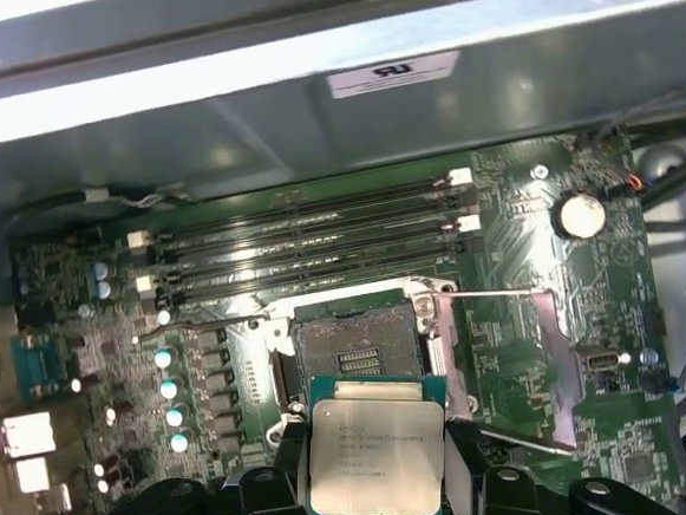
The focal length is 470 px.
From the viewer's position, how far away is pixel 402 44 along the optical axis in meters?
0.074

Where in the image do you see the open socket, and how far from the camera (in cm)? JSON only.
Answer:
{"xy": [348, 352], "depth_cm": 22.2}

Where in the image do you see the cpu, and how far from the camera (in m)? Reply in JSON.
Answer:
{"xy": [374, 445], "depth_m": 0.151}

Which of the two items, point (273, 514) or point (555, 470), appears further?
point (555, 470)

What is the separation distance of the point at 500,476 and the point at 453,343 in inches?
4.34

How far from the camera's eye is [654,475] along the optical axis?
21.8cm

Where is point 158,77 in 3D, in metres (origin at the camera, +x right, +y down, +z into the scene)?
(-0.030, -0.029, 0.076)

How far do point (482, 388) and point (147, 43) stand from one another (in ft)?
0.662

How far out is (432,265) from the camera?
222 millimetres

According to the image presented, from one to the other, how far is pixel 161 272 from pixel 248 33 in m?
0.167

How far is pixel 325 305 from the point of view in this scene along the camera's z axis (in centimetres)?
22.4

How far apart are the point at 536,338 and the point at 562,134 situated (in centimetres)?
9.7

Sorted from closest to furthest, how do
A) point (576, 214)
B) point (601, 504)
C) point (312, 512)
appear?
point (601, 504)
point (312, 512)
point (576, 214)

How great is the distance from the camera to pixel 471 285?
0.727 ft

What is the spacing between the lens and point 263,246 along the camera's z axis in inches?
8.89

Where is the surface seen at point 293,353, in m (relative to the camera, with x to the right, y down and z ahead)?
(-0.024, 0.046, 0.224)

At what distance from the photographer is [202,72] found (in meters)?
0.076

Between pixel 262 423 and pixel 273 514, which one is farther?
pixel 262 423

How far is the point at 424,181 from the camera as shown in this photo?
0.218 m
